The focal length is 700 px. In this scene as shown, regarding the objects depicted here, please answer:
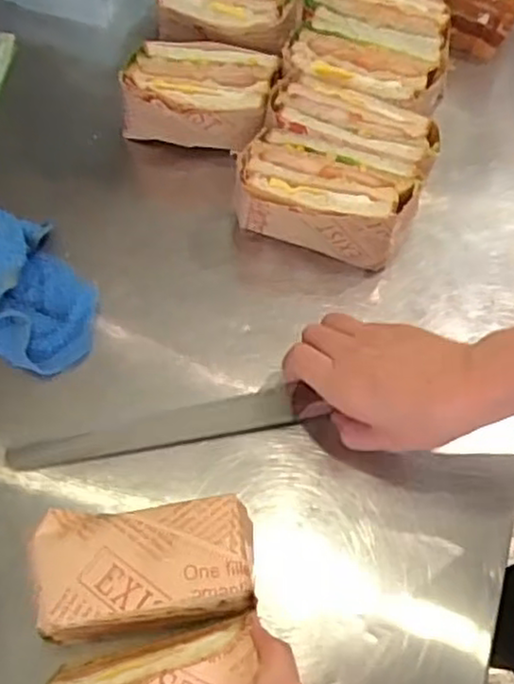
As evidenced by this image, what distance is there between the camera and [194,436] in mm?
486

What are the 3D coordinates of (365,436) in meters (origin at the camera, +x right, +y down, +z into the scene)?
(0.070, 0.062, 0.454)

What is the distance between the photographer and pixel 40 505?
1.535 ft

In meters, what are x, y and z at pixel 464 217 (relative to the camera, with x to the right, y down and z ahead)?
(0.173, -0.103, 0.591)

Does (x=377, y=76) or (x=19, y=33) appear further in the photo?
(x=19, y=33)

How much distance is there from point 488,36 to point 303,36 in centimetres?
19.0

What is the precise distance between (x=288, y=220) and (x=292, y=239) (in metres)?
0.033

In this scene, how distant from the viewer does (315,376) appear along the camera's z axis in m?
0.453

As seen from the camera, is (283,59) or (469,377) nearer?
(469,377)

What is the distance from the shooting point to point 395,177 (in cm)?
52.6

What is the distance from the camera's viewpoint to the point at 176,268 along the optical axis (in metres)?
0.562

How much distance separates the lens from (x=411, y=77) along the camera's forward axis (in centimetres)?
57.9

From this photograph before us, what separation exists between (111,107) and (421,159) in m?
0.296

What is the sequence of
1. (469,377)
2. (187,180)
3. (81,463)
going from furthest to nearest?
(187,180)
(81,463)
(469,377)

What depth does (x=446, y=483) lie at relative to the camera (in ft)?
1.573

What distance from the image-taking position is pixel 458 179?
614mm

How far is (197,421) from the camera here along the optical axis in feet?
1.612

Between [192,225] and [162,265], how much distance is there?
49 mm

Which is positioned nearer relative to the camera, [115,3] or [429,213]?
[429,213]

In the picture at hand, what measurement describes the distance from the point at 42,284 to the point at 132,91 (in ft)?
0.571

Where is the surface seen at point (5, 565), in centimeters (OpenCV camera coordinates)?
(-16.8, 14.9, 45.5)

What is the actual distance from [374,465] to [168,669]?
202 mm

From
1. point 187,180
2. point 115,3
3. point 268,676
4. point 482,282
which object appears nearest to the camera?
point 268,676
